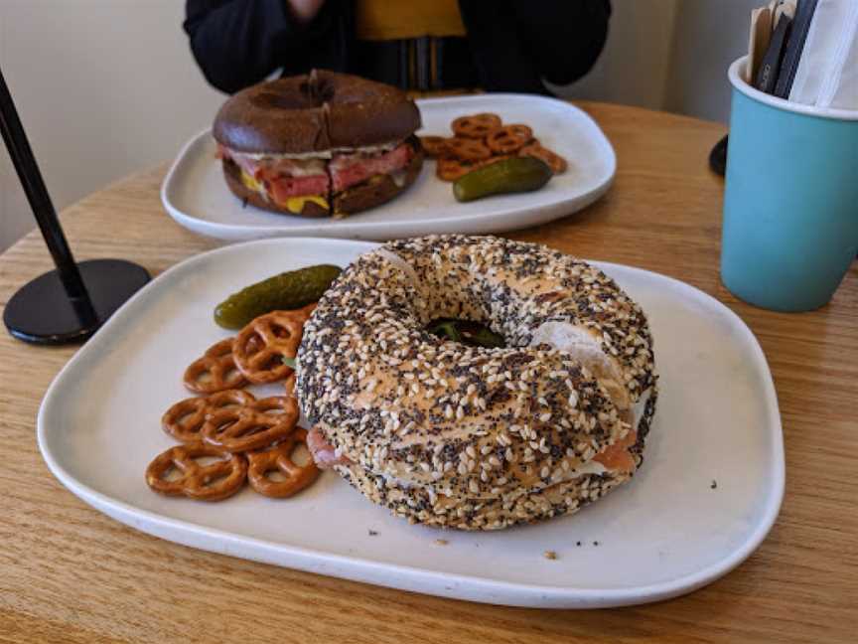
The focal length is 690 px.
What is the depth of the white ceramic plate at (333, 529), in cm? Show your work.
Opposite edges: (37, 412), (787, 478)
Real span ≈ 24.0 cm
Span in the image = √((787 − 37)² + (478 − 412)²) = 753 px
Distance = focal length × real span / span in the image = 690 × 24.0 / 753 = 22.0 cm
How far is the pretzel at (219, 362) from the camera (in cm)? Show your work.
Opposite edges: (183, 381), (235, 363)
Real span ≈ 2.2 cm
Span in the image = √((235 − 183)² + (381 − 363)²) = 55 px
Distance = focal length × real span / span in the image = 690 × 2.2 / 55 = 27.6 cm
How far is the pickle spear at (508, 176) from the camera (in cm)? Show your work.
Opposite edges: (452, 185), (552, 169)
Real span ≈ 5.5 cm
Span in the image = √((552 − 452)² + (185 − 169)²) = 101 px
Distance = focal length × real span / span in the image = 690 × 5.5 / 101 = 37.6 cm
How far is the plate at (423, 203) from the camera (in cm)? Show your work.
Opposite edges: (163, 180), (616, 155)
Real span ≈ 25.6 cm
Span in the image = √((616 − 163)² + (180 − 155)²) = 454 px
Distance = focal length × real span / span in the image = 690 × 25.6 / 454 = 38.9 cm
